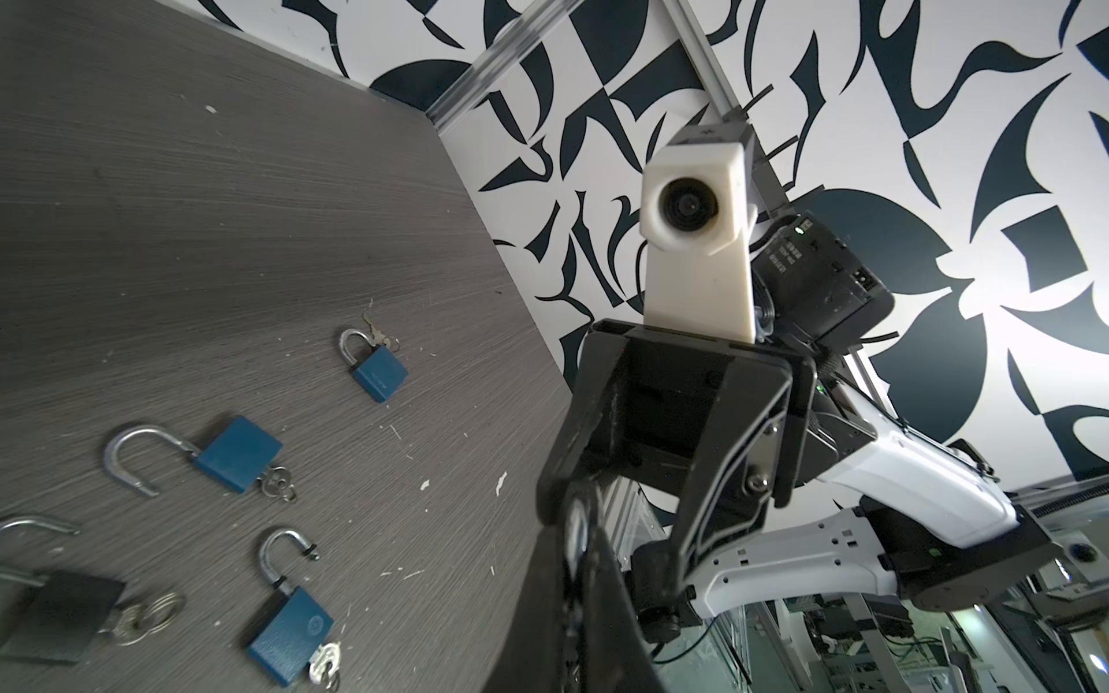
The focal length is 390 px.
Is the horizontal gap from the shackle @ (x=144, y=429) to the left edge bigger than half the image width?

no

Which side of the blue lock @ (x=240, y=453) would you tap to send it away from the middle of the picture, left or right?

right

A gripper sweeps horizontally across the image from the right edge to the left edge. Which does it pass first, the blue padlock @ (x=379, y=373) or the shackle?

the blue padlock

